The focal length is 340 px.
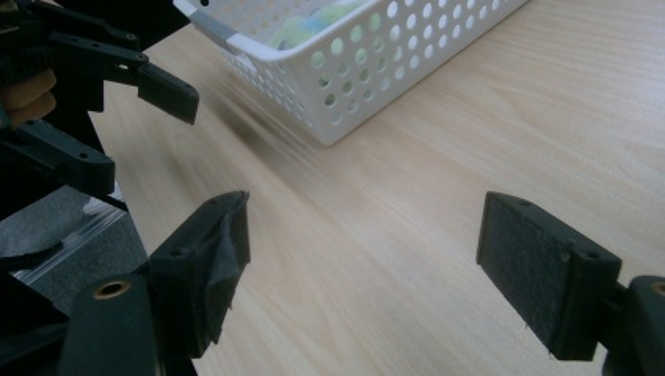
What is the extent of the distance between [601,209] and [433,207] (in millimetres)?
81

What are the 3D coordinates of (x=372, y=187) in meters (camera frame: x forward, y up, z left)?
(0.218, 0.000, -0.026)

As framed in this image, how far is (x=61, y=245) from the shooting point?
1.208 m

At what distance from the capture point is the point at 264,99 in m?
0.317

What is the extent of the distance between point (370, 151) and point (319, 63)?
0.229 ft

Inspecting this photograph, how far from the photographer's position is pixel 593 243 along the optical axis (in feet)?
0.225

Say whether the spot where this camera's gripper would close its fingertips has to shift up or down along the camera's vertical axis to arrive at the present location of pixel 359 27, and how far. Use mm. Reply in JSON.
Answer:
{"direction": "up", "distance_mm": 101}

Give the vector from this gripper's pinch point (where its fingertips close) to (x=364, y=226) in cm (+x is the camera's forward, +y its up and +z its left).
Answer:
(9.0, -1.6, -1.0)

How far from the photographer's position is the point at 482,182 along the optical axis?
0.646ft

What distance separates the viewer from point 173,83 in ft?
0.692

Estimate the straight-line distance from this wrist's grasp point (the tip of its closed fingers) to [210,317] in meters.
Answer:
0.057

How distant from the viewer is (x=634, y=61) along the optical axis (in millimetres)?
219

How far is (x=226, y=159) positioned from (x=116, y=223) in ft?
3.750

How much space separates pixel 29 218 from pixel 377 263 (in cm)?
172.6

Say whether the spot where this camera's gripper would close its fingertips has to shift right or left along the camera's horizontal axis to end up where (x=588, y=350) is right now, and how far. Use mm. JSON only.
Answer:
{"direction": "right", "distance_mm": 44}

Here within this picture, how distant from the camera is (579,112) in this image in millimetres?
207

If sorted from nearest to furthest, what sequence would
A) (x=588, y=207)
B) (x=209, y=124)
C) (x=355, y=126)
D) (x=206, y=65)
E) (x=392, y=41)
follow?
(x=588, y=207) → (x=392, y=41) → (x=355, y=126) → (x=209, y=124) → (x=206, y=65)

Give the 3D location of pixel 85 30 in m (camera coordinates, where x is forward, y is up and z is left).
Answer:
(0.210, 0.098, 0.153)

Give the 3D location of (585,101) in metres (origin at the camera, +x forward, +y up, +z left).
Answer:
(0.211, 0.054, -0.158)

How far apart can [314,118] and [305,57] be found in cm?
4.6

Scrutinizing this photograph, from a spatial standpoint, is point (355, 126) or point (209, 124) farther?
point (209, 124)

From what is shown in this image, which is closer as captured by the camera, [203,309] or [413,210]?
[203,309]

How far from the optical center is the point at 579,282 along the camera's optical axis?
66 millimetres

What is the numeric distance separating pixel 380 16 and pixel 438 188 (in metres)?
0.109

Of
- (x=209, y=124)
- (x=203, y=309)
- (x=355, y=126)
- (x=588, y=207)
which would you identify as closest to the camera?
(x=203, y=309)

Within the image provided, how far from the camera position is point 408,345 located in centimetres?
15.6

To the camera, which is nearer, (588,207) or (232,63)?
(588,207)
